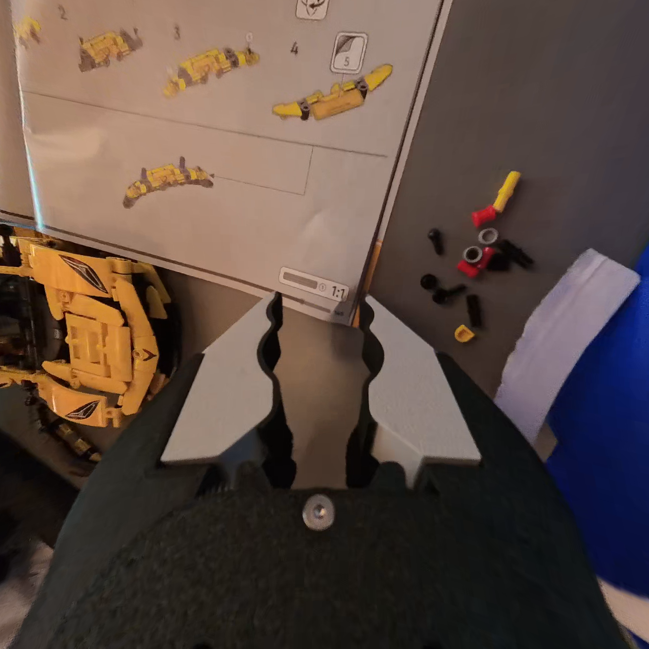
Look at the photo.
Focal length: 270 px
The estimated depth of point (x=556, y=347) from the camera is 4.8 inches.
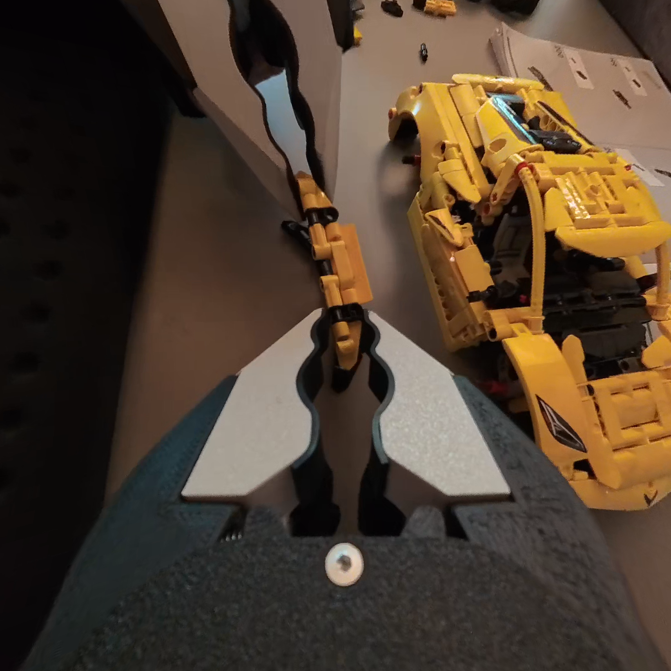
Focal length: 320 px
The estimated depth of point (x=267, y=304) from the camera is 7.0 inches.
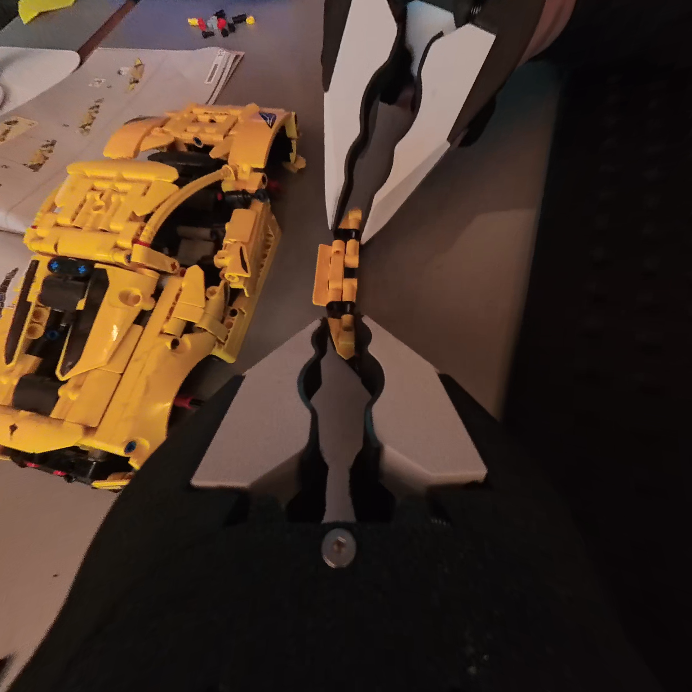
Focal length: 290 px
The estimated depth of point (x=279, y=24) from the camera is 12.3 inches.
